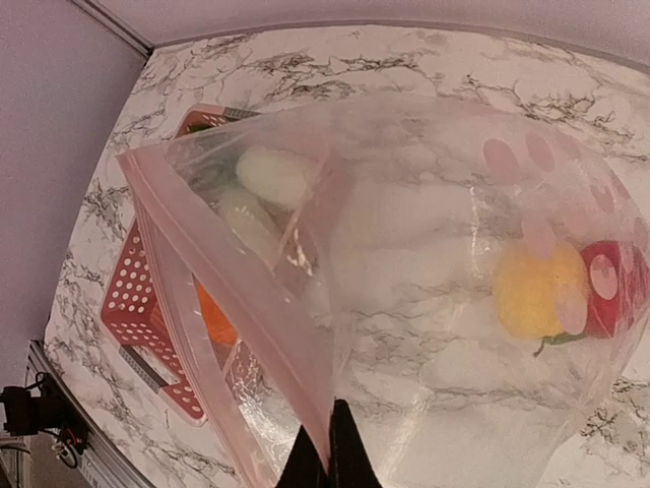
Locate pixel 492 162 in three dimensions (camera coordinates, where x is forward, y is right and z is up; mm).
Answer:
(304, 169, 76)

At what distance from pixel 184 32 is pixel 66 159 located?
0.362 meters

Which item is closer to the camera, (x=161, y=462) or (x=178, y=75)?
(x=161, y=462)

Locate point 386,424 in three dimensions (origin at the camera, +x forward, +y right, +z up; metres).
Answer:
(0.290, 0.065, -0.169)

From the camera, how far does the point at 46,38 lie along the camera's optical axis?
47.4cm

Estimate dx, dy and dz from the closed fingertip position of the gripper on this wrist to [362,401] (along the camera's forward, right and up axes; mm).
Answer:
(212, 42, -99)

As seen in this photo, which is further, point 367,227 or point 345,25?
point 345,25

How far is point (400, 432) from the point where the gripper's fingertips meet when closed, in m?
0.225

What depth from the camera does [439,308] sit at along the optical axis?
0.299 meters

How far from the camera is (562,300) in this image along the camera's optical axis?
9.49 inches

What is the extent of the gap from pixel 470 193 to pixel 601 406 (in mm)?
238

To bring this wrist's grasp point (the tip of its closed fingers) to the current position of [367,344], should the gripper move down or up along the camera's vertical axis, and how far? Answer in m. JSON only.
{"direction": "down", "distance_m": 0.045}

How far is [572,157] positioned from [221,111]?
0.361 meters

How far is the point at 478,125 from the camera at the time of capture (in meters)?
0.316

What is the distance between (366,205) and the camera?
1.125ft

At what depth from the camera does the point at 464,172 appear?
0.315 meters

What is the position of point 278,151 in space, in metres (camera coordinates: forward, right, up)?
(0.354, -0.039, 0.092)

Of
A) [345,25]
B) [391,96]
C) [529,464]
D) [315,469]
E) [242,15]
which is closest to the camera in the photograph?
[315,469]

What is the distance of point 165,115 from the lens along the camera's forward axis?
0.537 metres

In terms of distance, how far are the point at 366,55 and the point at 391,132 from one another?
130mm

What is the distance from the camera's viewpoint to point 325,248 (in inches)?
13.36

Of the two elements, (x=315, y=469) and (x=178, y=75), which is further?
(x=178, y=75)

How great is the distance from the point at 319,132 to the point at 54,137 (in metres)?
0.588

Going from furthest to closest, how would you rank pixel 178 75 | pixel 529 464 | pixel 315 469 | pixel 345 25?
1. pixel 178 75
2. pixel 345 25
3. pixel 529 464
4. pixel 315 469

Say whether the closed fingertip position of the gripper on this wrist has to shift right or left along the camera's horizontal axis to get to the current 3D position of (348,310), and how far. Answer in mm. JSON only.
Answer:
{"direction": "right", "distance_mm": 30}

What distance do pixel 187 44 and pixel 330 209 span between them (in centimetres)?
49.7

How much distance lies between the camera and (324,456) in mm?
69
